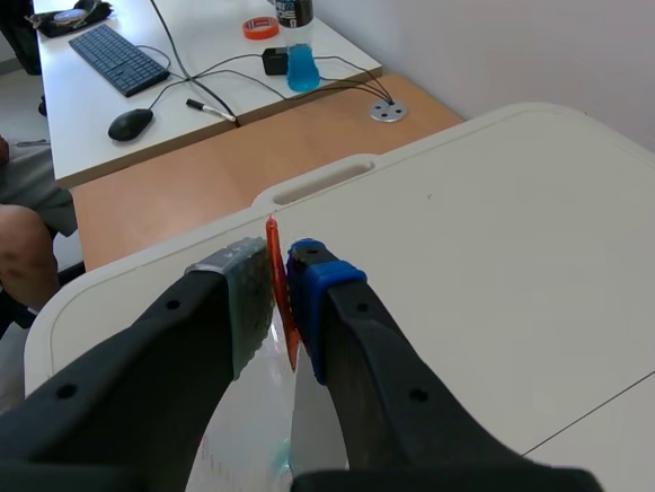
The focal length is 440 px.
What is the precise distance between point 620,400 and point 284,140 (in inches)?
26.83

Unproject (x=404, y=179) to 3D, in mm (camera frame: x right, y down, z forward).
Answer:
(70, -60, 404)

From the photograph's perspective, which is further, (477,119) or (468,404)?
(477,119)

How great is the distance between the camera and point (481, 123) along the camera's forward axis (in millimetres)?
446

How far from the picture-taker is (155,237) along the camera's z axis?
0.69 metres

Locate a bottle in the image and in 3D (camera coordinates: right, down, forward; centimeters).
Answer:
(295,28), at (-6.0, -41.3, 83.3)

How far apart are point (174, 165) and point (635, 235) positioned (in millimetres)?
712

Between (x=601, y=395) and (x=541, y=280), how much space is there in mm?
87

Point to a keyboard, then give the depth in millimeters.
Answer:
(126, 56), 1063 millimeters

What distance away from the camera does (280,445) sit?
26.5 centimetres

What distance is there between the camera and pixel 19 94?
242.5 centimetres

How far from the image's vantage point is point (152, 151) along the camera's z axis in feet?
2.75

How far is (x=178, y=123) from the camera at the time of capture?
87.3cm

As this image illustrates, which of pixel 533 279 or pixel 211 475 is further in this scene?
pixel 533 279

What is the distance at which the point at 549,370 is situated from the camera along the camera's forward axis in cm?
28.0

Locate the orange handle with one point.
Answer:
(273,240)

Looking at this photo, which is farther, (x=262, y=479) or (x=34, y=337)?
(x=34, y=337)

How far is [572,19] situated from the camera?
1.811ft

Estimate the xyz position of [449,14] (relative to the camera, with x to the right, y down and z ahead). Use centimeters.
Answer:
(20.5, -39.1, 73.9)

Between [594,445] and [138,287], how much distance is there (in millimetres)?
328
